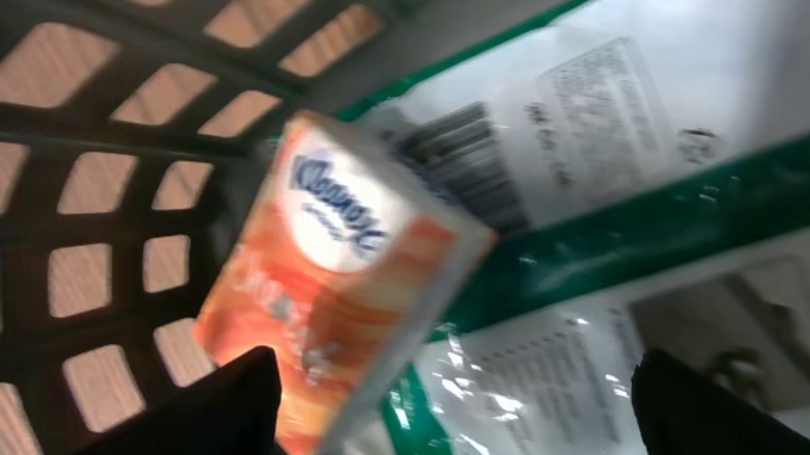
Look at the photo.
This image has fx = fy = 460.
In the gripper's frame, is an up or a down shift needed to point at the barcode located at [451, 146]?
Up.

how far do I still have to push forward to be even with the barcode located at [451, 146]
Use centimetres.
Approx. 4.6 cm.

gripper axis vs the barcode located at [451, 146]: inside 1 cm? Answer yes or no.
No.

